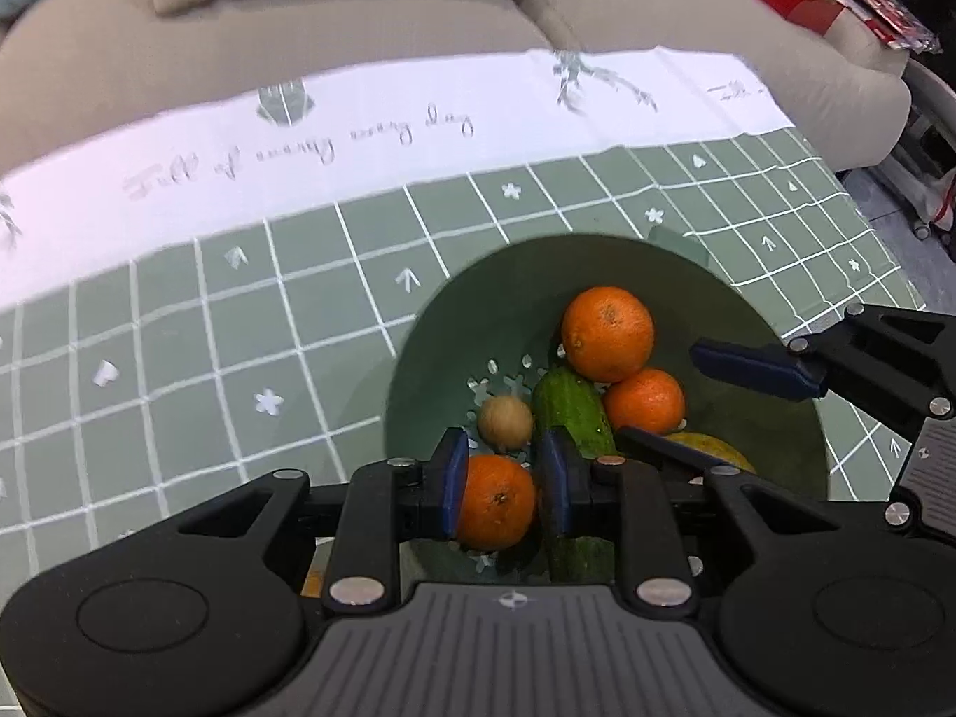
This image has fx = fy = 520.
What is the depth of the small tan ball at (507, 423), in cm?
24.6
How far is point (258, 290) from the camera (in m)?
0.27
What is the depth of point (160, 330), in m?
0.25
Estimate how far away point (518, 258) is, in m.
0.23
